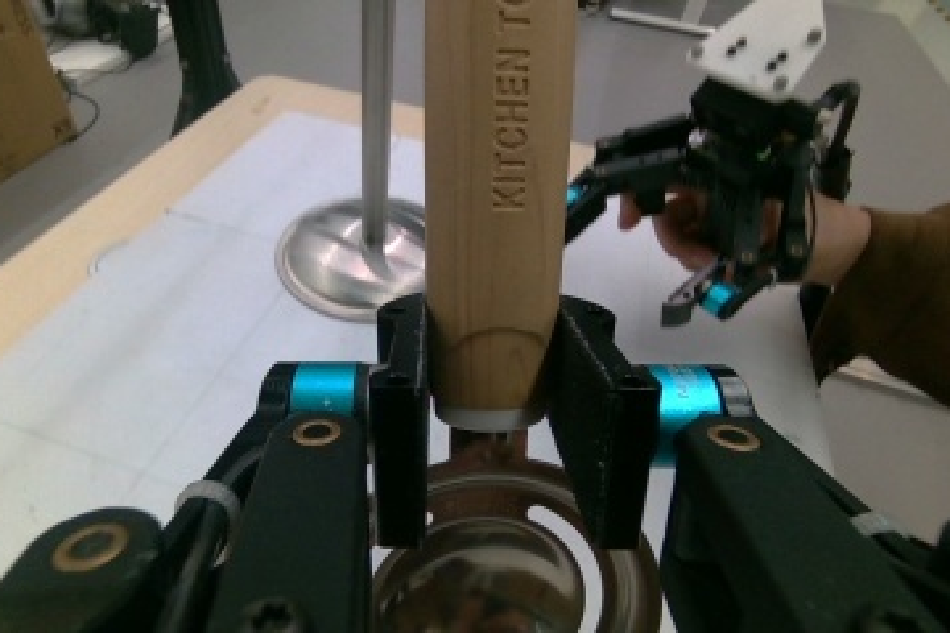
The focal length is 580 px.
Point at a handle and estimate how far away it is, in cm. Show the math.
Position in the image: (497, 238)
Opposite edges: (428, 216), (566, 216)
Span in the image = 566 − 428 = 138 px
Physical span ≈ 2.2 cm
Distance from the camera = focal length × physical span ÷ span in the image = 580 × 2.2 ÷ 138 = 9.2 cm
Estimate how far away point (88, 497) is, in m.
0.295
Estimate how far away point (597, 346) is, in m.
0.085
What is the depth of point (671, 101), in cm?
213.8
